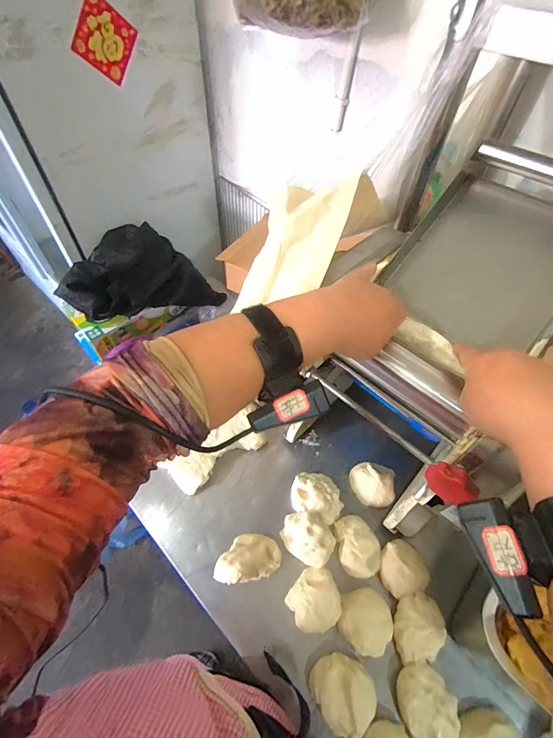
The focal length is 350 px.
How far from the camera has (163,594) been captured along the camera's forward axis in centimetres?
119.9

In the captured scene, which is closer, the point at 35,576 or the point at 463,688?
the point at 35,576

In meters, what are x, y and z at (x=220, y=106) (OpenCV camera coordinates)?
(-0.170, -0.789, 1.050)

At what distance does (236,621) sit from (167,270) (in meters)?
0.878

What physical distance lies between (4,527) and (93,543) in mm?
50

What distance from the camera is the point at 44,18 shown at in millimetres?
707

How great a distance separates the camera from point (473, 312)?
0.416m

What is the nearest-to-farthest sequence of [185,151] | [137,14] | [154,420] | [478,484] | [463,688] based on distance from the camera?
1. [154,420]
2. [478,484]
3. [463,688]
4. [137,14]
5. [185,151]

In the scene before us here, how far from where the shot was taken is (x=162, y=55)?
0.884 meters

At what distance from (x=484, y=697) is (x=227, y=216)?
1.367 metres

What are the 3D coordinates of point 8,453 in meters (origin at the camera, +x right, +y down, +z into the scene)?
(-0.158, 0.049, 0.205)

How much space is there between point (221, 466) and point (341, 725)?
14.93 inches

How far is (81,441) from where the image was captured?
0.718ft

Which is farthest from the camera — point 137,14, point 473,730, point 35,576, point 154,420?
point 137,14

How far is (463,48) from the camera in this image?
0.360 metres

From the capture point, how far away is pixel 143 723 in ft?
0.711

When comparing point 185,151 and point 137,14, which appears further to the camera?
point 185,151

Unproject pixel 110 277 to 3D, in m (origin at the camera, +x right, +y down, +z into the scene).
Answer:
(-0.440, -0.244, 0.925)

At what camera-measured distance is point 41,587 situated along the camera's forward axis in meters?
0.185

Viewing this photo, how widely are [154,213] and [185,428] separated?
109.3cm

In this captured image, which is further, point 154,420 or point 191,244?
point 191,244

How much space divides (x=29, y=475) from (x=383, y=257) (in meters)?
0.417

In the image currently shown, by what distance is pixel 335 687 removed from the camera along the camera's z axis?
44.3 centimetres
